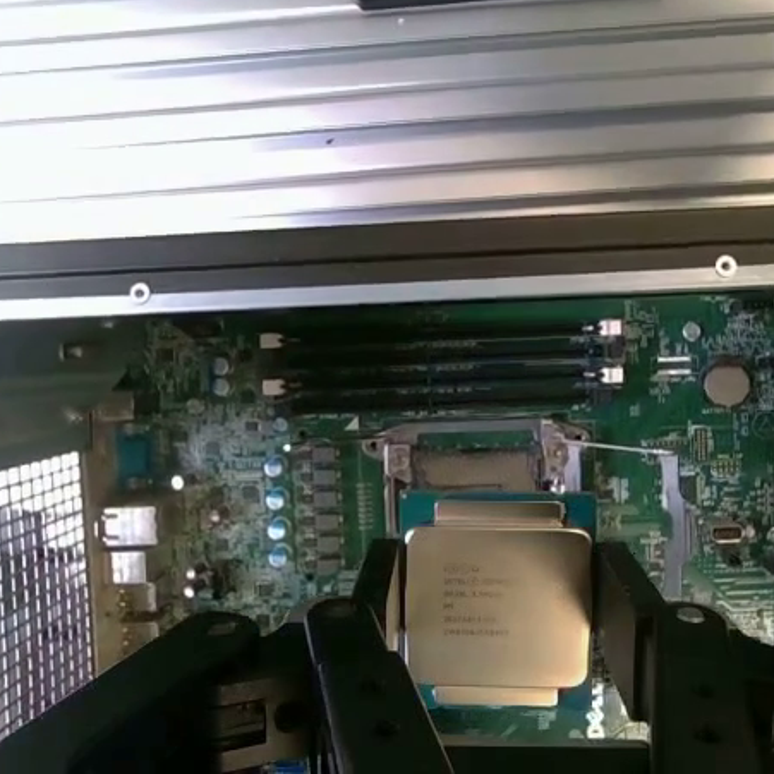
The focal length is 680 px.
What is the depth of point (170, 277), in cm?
15.8
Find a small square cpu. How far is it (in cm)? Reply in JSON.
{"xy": [496, 603], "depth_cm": 13.6}
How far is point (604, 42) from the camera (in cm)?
32.5
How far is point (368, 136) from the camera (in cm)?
33.2
